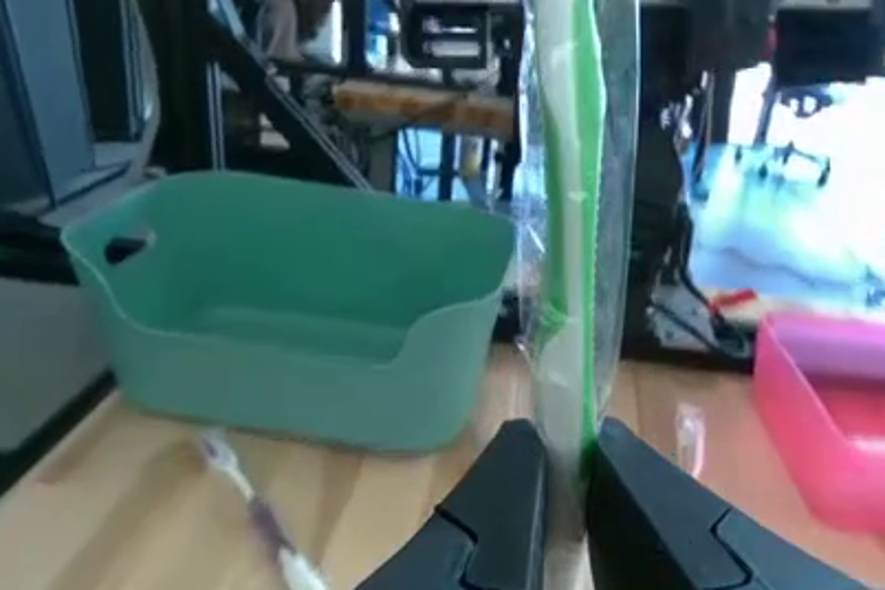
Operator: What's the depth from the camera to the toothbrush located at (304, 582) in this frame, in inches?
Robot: 14.1
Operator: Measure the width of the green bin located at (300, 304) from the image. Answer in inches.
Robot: 9.5
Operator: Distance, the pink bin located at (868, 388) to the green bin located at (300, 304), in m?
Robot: 0.477
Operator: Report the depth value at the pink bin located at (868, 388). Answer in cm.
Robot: 59.6
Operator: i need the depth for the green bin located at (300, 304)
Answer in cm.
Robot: 59.2
